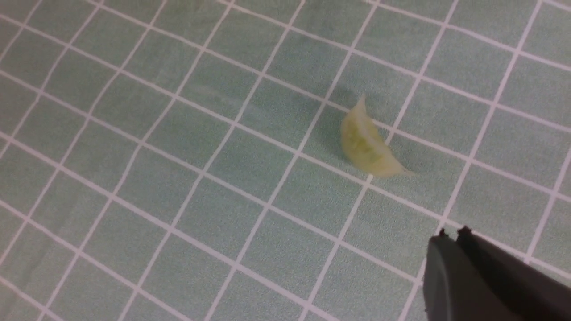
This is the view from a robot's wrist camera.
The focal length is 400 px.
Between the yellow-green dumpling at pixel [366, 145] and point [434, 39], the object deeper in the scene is point [434, 39].
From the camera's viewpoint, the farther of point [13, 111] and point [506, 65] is point [13, 111].
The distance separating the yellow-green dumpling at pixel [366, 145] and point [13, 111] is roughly 26 centimetres.
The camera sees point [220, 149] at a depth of 27 centimetres.
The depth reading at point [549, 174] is 24 centimetres.
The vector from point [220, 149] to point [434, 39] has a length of 16 centimetres.
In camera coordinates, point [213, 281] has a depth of 25 centimetres.
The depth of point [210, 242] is 25 centimetres.
